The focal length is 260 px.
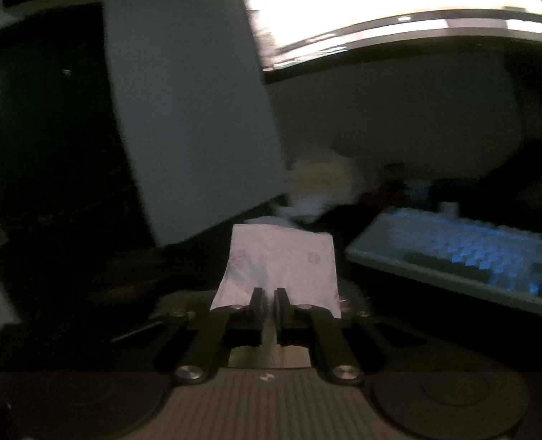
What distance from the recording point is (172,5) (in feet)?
2.893

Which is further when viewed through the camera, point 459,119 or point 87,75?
point 87,75

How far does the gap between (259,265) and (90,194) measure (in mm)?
1311

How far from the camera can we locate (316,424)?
3.8 cm

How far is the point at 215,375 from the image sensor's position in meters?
0.054

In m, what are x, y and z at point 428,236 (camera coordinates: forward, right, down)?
(0.332, 0.225, 0.023)

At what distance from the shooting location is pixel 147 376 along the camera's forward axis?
49 mm

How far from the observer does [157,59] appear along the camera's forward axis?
3.518ft

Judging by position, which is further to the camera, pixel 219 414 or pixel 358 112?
pixel 358 112

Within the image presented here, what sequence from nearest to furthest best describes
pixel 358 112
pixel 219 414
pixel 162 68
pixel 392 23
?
pixel 219 414 < pixel 392 23 < pixel 358 112 < pixel 162 68

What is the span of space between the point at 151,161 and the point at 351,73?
1.044 meters

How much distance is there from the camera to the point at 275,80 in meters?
0.405

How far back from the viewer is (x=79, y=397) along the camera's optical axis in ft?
0.116

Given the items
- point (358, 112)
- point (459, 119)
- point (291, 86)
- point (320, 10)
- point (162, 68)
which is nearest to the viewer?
point (320, 10)

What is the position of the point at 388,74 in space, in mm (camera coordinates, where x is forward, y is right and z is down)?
(516, 277, -343)

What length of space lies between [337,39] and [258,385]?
38.8 centimetres

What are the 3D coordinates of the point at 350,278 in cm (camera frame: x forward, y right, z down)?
(34.2, 10.7, 7.8)

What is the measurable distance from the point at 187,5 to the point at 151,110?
55.2 centimetres

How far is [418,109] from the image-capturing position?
0.500 meters

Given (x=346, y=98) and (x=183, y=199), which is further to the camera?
(x=183, y=199)

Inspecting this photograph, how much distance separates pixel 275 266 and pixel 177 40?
1.280 metres

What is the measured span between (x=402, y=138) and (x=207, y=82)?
81.3 cm

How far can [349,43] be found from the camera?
0.945ft
